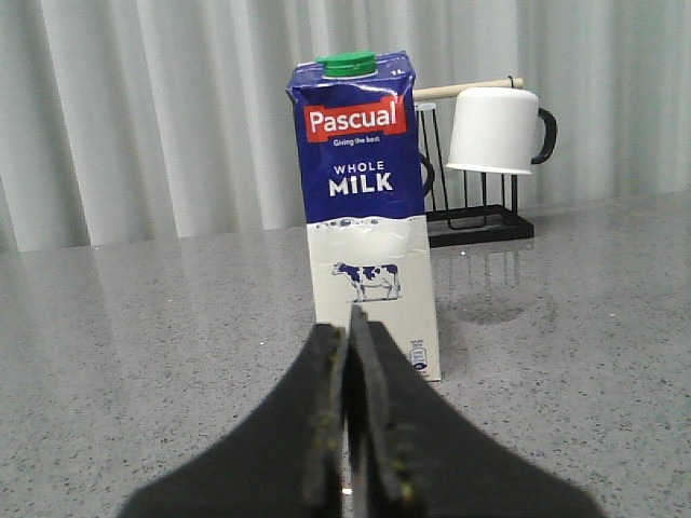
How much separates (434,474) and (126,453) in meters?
0.283

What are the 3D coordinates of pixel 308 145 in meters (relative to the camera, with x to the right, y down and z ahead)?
(-0.021, -0.050, 0.296)

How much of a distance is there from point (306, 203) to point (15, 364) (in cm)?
29.5

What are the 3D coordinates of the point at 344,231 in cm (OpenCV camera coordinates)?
(-0.1, -0.2, 30.5)

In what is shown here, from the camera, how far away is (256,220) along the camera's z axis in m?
0.811

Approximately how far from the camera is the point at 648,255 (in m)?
0.518

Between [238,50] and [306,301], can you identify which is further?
[238,50]

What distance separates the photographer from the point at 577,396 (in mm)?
303

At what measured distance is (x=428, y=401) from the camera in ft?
0.269

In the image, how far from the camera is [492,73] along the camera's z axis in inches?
28.93

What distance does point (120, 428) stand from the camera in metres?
0.319

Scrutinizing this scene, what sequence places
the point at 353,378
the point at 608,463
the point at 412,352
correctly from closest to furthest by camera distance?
the point at 353,378 < the point at 608,463 < the point at 412,352

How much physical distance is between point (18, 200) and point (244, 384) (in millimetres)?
622

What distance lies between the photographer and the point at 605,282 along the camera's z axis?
0.462 metres

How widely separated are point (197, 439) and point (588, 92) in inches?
27.22

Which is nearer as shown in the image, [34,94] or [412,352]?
[412,352]

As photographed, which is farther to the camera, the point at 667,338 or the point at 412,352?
the point at 667,338

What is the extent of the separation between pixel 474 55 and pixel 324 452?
749 millimetres

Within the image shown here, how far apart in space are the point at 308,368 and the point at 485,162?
502mm

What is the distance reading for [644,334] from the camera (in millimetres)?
365

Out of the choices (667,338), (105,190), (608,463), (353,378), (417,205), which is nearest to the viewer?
(353,378)

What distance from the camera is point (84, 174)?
78.1 centimetres

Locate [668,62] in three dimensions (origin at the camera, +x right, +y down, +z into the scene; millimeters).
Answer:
(446, -239, 738)
